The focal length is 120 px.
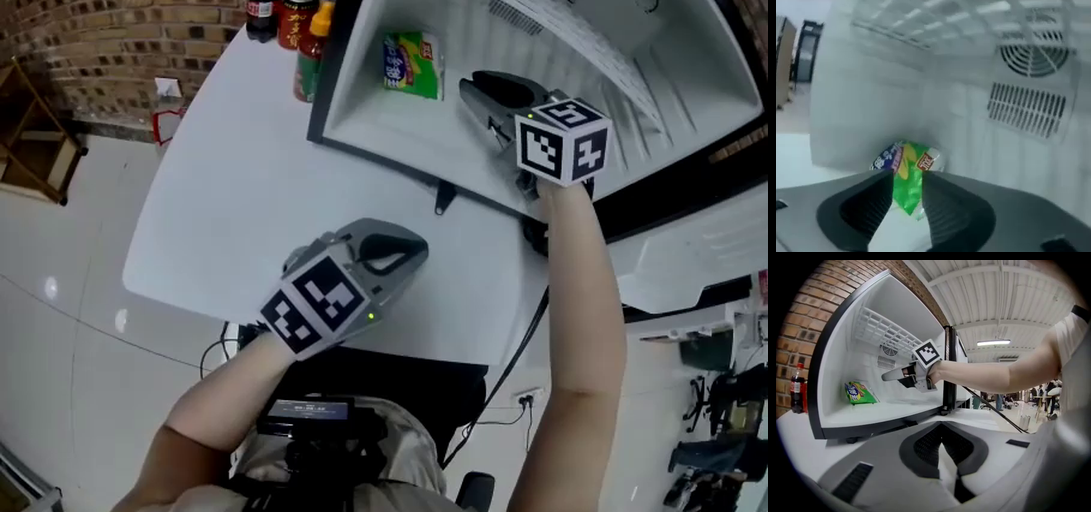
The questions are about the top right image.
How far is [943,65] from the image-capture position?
207mm

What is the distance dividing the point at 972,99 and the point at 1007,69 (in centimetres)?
6.1

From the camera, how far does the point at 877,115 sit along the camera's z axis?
0.649ft

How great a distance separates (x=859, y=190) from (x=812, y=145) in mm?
174

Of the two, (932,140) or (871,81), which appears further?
(932,140)

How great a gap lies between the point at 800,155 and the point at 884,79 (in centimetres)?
30.5

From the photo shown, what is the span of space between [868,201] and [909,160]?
0.414ft

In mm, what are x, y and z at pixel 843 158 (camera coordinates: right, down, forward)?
(-155, 63, 185)

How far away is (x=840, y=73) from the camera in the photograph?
5.39 inches

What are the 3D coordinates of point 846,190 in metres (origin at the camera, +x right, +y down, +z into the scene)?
(-0.047, 0.039, 0.058)

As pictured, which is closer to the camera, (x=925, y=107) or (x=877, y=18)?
(x=877, y=18)

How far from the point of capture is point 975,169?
176mm

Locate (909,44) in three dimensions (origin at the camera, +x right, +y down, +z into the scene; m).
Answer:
(-0.037, -0.138, 0.182)

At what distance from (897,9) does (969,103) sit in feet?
0.498

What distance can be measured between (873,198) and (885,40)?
8.07 inches

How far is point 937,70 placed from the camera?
0.216 m

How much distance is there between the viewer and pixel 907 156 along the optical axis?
198 millimetres

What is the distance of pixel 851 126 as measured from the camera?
0.581 feet

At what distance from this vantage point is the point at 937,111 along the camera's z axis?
0.220m

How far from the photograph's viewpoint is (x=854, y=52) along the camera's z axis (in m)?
0.137

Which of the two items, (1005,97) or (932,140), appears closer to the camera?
(1005,97)
